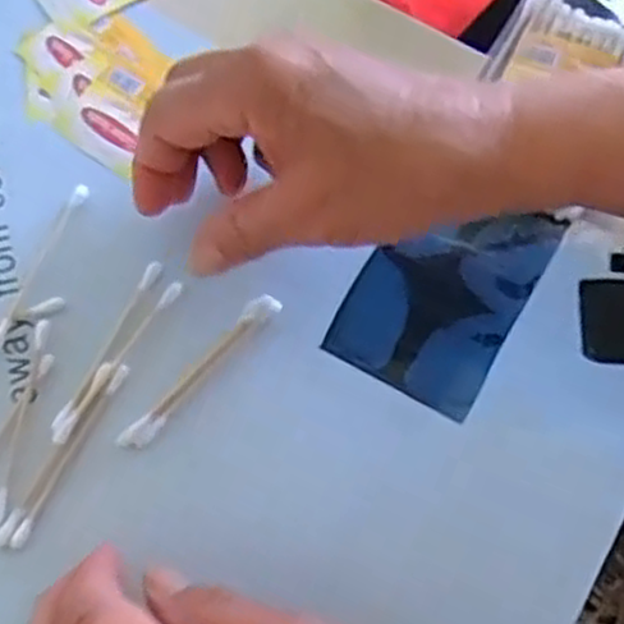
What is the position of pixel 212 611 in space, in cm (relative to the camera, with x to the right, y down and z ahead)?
(-2.9, 8.8, 27.5)

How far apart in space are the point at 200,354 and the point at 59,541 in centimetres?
8.2

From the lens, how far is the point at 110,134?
373 mm

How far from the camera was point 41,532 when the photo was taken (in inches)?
12.52

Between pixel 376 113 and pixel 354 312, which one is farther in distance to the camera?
pixel 354 312

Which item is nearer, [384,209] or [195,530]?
[384,209]

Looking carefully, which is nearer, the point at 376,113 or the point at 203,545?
the point at 376,113

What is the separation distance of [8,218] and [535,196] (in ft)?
0.653

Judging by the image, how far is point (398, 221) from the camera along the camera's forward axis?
0.290 metres

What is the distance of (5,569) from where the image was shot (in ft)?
1.029

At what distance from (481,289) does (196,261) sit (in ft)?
0.369

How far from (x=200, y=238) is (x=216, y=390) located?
0.187 feet

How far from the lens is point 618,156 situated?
274 millimetres

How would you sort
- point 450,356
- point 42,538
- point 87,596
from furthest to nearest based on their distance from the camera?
point 450,356 > point 42,538 > point 87,596

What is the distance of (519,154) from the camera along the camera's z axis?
0.276 meters

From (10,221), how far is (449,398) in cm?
18.0

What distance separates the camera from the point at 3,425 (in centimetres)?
33.1

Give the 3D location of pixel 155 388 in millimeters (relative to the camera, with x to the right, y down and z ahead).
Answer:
(-57, 28, 337)

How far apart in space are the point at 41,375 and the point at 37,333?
0.016 m

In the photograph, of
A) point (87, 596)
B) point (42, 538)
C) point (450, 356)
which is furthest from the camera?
point (450, 356)

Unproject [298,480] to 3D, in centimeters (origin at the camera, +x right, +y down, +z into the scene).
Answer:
(-0.5, 6.0, 33.5)

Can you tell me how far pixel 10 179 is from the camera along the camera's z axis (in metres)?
0.364

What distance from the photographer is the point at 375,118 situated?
28.0 cm
